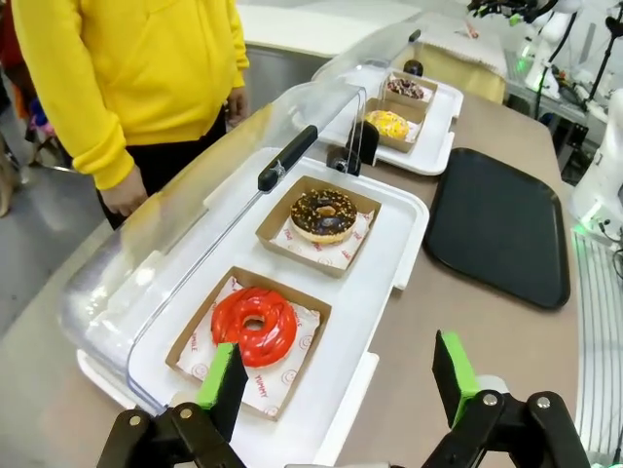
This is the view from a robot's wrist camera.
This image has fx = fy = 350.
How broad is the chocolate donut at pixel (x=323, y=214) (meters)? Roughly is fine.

I'd estimate 0.09 m.

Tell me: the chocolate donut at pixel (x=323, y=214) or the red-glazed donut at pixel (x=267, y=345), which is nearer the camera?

I'd say the red-glazed donut.

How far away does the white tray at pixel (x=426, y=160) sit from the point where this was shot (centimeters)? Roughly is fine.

64 cm or so.

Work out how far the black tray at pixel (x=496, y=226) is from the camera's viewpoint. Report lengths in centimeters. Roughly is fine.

I'd estimate 55 cm.

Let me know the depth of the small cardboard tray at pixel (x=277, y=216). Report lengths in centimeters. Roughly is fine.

Roughly 49 cm from the viewpoint.

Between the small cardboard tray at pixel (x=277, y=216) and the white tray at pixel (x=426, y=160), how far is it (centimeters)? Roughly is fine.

It comes to 33 cm.

